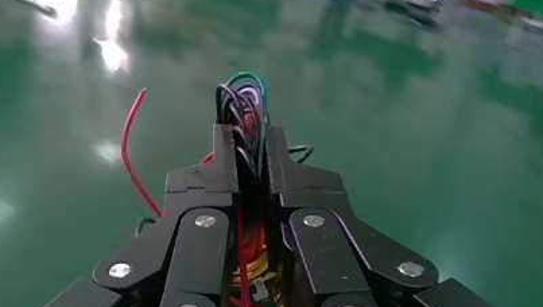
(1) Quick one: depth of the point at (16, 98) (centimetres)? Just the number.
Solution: 231
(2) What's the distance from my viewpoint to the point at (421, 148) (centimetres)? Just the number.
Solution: 255
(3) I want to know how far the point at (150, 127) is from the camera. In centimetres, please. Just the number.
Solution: 230
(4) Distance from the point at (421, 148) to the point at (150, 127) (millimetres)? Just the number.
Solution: 1134
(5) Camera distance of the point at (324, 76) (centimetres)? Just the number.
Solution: 309
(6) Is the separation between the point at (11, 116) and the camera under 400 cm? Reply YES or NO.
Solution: YES
